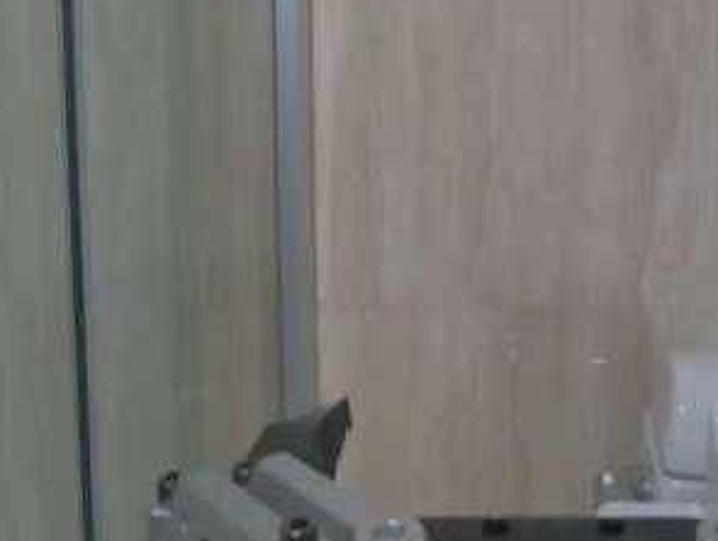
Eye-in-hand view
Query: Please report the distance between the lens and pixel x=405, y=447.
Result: 886mm
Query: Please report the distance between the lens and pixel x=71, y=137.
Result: 567mm
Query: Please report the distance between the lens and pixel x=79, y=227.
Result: 567mm
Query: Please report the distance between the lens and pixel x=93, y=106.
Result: 586mm
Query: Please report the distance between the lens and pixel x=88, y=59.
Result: 581mm
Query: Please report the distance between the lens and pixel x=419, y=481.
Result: 886mm
